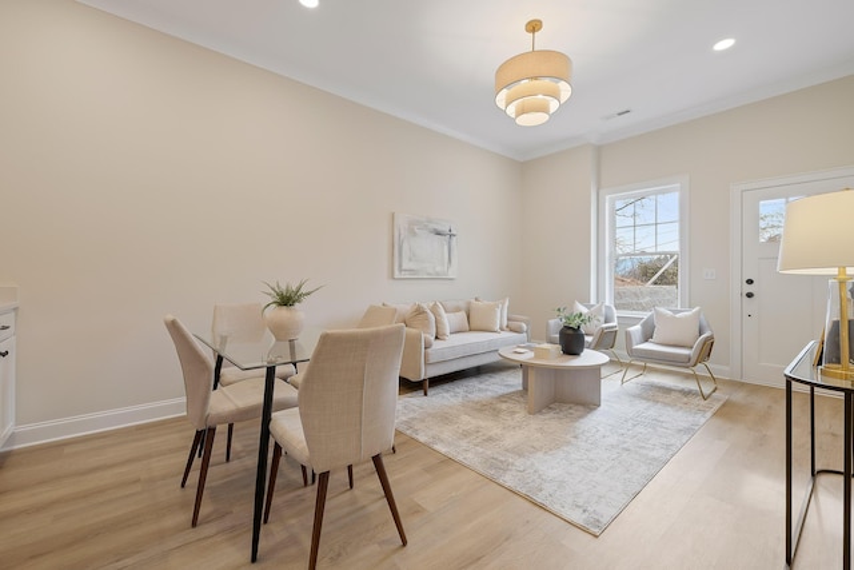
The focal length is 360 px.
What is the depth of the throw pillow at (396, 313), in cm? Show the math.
Edges: (381, 309), (414, 310)
True span ≈ 37.1 cm
Span in pixels = √((414 − 381)² + (310 − 309)²) = 33 px
Depth = focal length × true span ÷ span in pixels = 360 × 37.1 ÷ 33 = 404.7 cm
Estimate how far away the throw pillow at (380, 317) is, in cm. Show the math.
Edges: (360, 320), (398, 317)
True span ≈ 27.4 cm
Span in pixels = √((398 − 360)² + (320 − 317)²) = 38 px
Depth = focal length × true span ÷ span in pixels = 360 × 27.4 ÷ 38 = 259.6 cm
